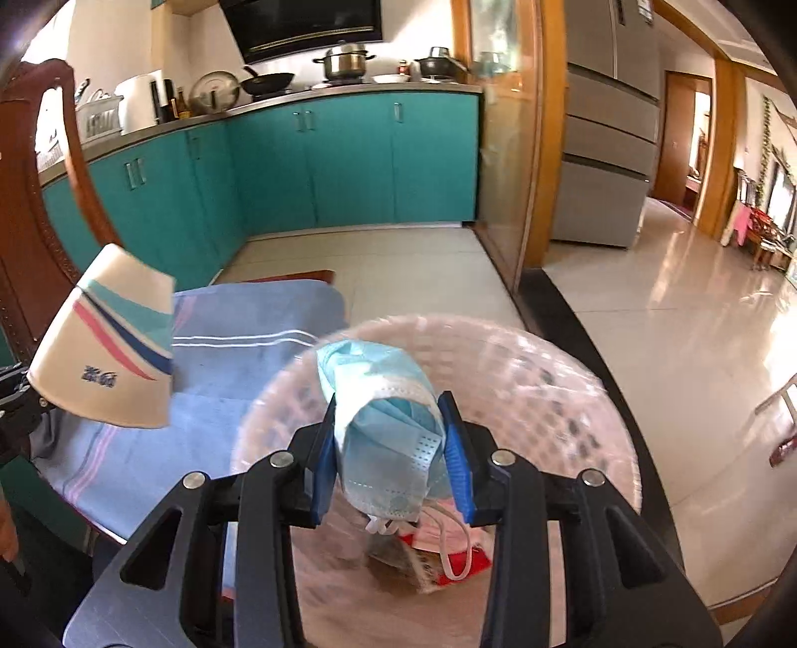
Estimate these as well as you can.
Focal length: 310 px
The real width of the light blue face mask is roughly 3.7 cm.
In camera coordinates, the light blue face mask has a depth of 10.1 cm.
